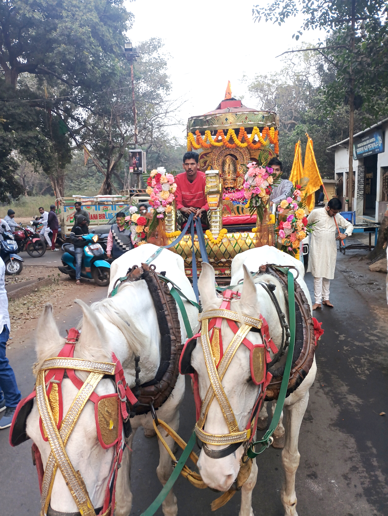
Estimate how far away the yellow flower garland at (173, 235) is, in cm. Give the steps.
Endpoints: (165, 235), (181, 232)
Actual span: about 15.5 cm
Apparent span = sqrt((181 - 165)^2 + (235 - 232)^2) = 16 px
Focal length: about 420 px
Distance from the camera = focal length * actual span / apparent span = 420 * 15.5 / 16 = 406.9 cm
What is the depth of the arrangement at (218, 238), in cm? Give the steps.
Endpoints: (205, 232), (227, 232)
Actual span: about 21.0 cm
Apparent span = 227 - 205 = 22 px
Distance from the camera = focal length * actual span / apparent span = 420 * 21.0 / 22 = 400.9 cm
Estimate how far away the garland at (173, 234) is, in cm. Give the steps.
Endpoints: (165, 235), (181, 232)
Actual span: about 15.4 cm
Apparent span = sqrt((181 - 165)^2 + (235 - 232)^2) = 16 px
Distance from the camera = focal length * actual span / apparent span = 420 * 15.4 / 16 = 404.2 cm
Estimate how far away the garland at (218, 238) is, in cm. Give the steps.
Endpoints: (205, 232), (227, 232)
Actual span: about 21.0 cm
Apparent span = 227 - 205 = 22 px
Distance from the camera = focal length * actual span / apparent span = 420 * 21.0 / 22 = 400.9 cm
